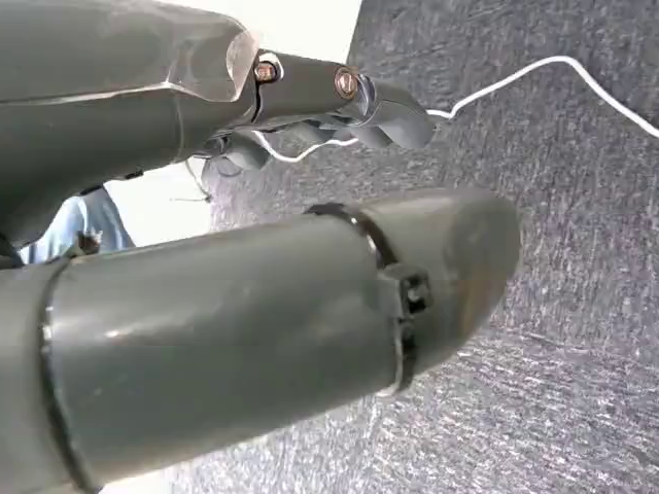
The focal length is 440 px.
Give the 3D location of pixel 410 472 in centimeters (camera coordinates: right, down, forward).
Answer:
(13.3, 37.3, 72.3)

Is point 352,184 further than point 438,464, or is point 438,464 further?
point 352,184

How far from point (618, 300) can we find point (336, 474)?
58.9 centimetres

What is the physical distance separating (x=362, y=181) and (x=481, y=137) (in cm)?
26.5

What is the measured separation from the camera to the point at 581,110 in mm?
633

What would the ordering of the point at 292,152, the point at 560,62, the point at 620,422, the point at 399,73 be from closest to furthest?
the point at 620,422
the point at 560,62
the point at 399,73
the point at 292,152

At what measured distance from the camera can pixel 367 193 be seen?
2.999 ft

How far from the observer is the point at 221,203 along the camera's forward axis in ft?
4.53

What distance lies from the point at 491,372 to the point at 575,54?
489mm

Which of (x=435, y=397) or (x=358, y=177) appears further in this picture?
(x=358, y=177)

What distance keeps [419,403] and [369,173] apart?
461 mm

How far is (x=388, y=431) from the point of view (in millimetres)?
772

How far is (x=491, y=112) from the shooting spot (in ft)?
2.44

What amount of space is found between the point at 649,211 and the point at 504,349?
0.26 metres

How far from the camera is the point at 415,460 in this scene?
72.0 cm

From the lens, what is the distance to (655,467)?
486 mm

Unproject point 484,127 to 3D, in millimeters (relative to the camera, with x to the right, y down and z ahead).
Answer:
(261, -202, 745)

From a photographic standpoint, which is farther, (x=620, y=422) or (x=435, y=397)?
(x=435, y=397)

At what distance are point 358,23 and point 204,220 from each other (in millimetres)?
760

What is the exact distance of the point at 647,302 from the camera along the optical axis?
0.53m

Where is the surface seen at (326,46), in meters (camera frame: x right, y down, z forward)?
(-0.007, -0.495, 1.088)

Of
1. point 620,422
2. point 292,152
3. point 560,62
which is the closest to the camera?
point 620,422

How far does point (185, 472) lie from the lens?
125.0cm
